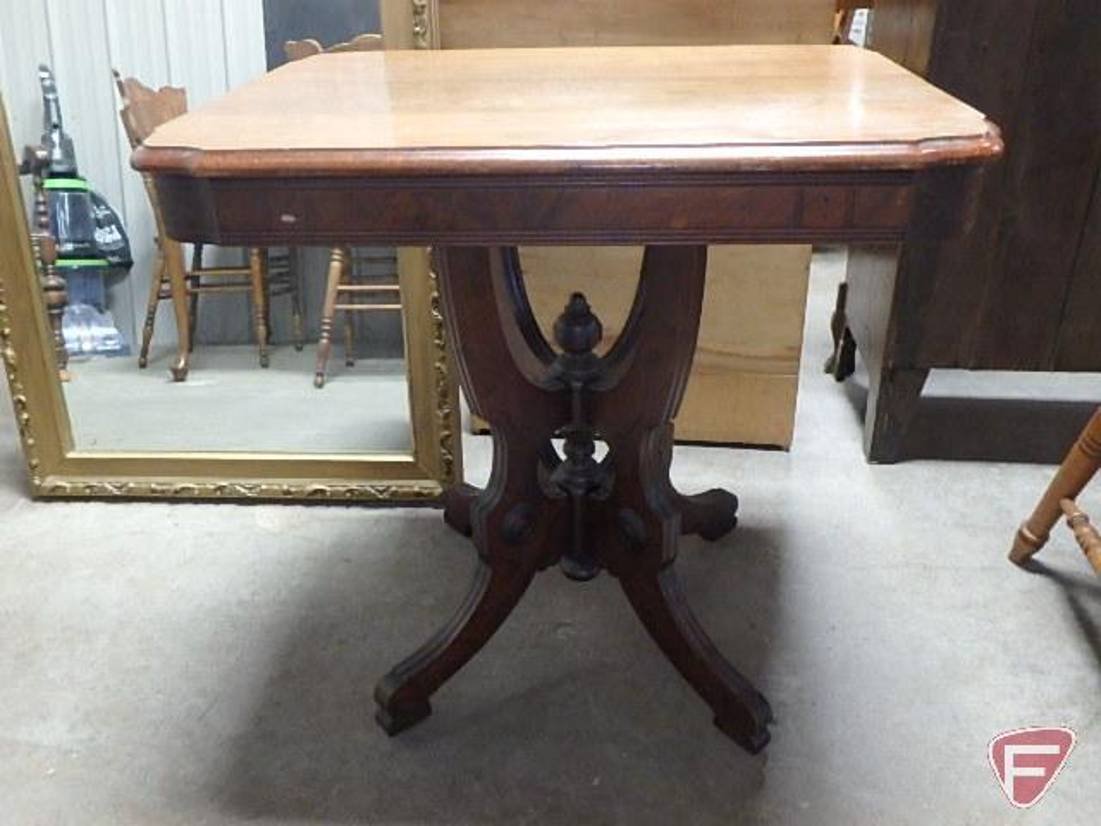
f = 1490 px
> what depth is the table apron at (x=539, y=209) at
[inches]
47.9
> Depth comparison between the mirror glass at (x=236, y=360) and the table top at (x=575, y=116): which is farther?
mirror glass
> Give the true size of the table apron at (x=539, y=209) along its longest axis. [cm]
60.6
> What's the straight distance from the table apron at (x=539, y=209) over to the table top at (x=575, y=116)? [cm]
13.9
